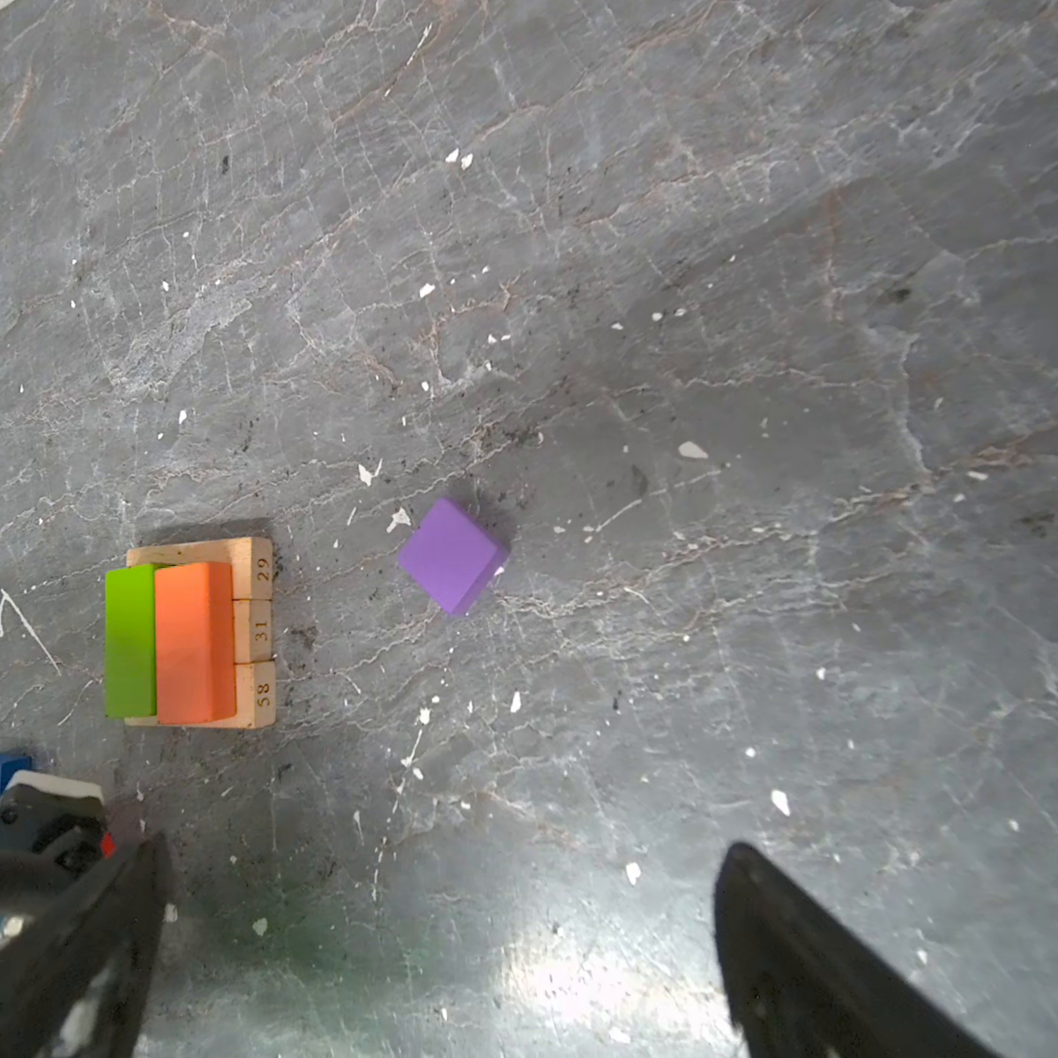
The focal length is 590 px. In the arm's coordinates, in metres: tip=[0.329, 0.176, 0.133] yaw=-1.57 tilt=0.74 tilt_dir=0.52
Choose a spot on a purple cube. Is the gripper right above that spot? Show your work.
Purple cube: pixel (450, 554)
Going straight down, the gripper lands at: (578, 739)
Gap right in the image ≈ -0.040 m
Gap up in the image ≈ 0.060 m
Image right, in the arm's axes = (cos(yaw), sin(yaw)) = (cos(-1.57), sin(-1.57)) = (0.001, -1.000)
Image up, in the arm's axes = (-sin(yaw), cos(yaw)) = (1.000, 0.001)
Move = gap right × image right + gap up × image up = -0.040 × (0.001, -1.000) + 0.060 × (1.000, 0.001) = (0.060, 0.040) m
New position = tip + move = (0.329, 0.176) + (0.060, 0.040) = (0.389, 0.216) m
Length of the move = √(0.060² + 0.040²) = 0.072 m
Lined up (within 0.02 m)? 0.072 ≥ 0.02, so no
